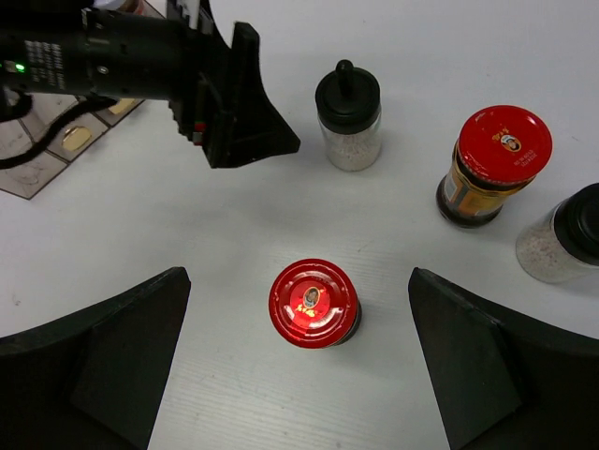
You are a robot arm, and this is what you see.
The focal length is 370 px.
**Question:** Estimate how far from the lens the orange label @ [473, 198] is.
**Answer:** 31.9 cm

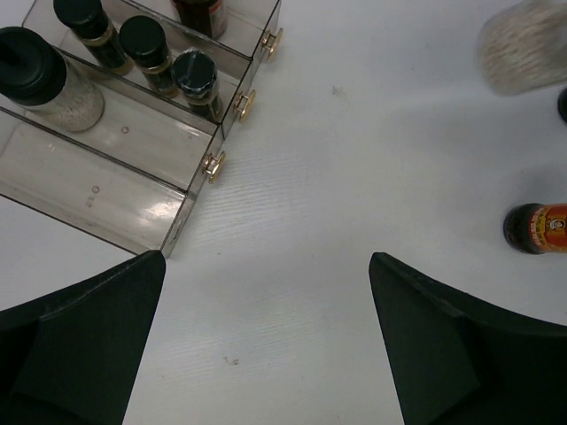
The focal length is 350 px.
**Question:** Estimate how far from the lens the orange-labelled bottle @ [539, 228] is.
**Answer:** 39.6 cm

